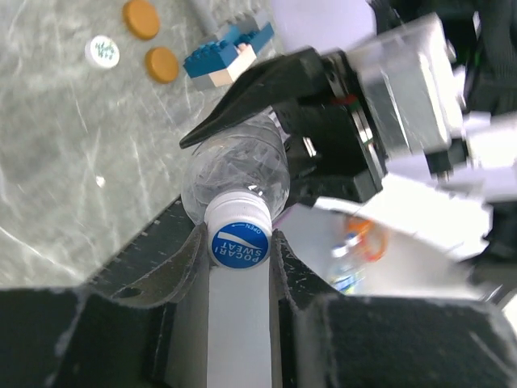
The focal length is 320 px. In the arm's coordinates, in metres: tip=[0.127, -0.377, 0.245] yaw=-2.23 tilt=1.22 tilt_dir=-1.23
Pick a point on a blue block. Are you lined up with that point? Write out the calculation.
Blue block: at (231, 52)
Going straight down, the gripper lands at: (40, 217)
Gap right in the picture ≈ 0.172 m
Gap up in the picture ≈ 0.196 m
Picture right, in the arm's axes = (cos(yaw), sin(yaw)) = (cos(-2.23), sin(-2.23)) = (-0.612, -0.790)
Picture up, in the arm's axes = (-sin(yaw), cos(yaw)) = (0.790, -0.612)
Move = gap right × picture right + gap up × picture up = 0.172 × (-0.612, -0.790) + 0.196 × (0.790, -0.612) = (0.050, -0.256) m
New position = tip + move = (0.127, -0.377) + (0.050, -0.256) = (0.177, -0.633) m
Distance to move = √(0.050² + (-0.256)²) = 0.261 m
Lined up (within 0.02 m)? 0.261 ≥ 0.02, so no
